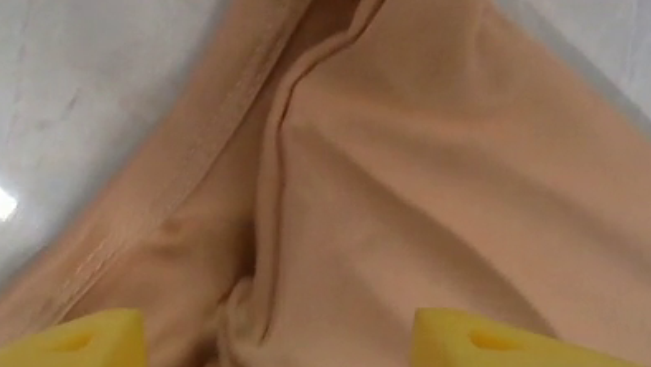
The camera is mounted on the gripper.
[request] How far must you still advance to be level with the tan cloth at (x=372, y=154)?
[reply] 0.042 m
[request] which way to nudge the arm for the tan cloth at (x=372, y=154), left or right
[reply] Right
